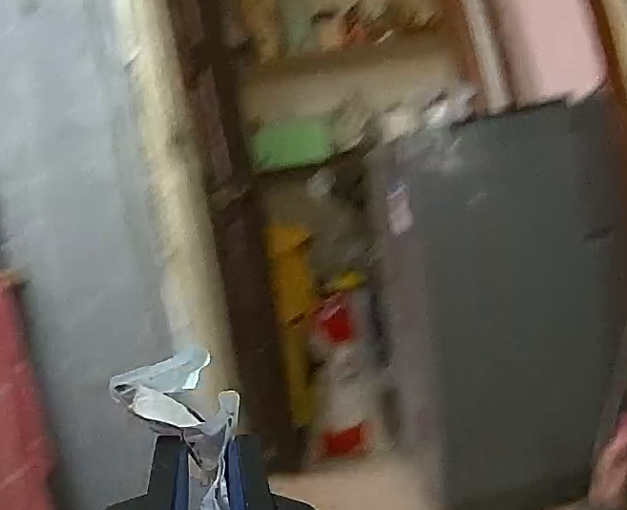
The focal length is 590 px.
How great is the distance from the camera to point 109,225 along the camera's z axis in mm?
750

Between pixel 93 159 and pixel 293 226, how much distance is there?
105.8 cm

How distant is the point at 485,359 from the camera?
3.707 feet

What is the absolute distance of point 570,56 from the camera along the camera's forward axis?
1316 millimetres

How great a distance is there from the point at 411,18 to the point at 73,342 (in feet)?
5.653

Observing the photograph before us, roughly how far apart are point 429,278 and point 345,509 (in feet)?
2.166

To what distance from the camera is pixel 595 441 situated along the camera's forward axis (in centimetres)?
115.0

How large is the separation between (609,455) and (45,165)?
1.207m

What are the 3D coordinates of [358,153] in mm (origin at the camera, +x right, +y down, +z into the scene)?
(139, -302, 1737)

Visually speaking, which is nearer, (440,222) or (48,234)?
(48,234)

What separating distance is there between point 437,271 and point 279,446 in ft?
2.562

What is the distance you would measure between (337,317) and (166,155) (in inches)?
39.96

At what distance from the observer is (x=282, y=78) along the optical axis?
6.663 ft

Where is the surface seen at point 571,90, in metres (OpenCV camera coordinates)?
(0.674, -0.421, 1.365)

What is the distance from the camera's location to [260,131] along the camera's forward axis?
1860 mm

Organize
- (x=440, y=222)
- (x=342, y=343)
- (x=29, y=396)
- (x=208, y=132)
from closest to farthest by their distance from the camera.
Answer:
(x=29, y=396) → (x=440, y=222) → (x=208, y=132) → (x=342, y=343)

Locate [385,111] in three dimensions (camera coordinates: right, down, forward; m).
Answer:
(0.259, -0.496, 1.994)

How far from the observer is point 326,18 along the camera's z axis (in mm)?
1998

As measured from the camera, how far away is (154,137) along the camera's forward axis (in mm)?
748

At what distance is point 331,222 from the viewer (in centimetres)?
176.6

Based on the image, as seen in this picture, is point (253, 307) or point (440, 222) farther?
point (253, 307)

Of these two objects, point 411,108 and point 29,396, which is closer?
point 29,396

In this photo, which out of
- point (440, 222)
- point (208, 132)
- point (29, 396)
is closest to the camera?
point (29, 396)
